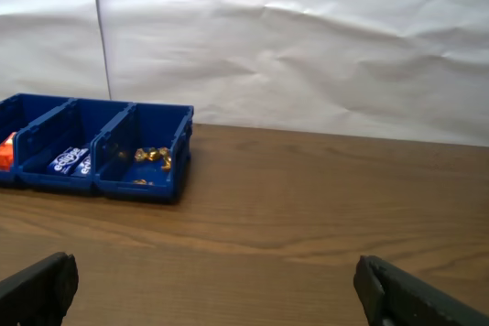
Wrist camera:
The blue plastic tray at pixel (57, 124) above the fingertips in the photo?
Yes.
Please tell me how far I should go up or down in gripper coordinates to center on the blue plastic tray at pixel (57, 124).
Go 0.081m down.
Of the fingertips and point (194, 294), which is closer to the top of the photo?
The fingertips are nearer the top of the photo than point (194, 294).
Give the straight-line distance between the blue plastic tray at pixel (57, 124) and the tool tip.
Around 0.418m, I'd say.
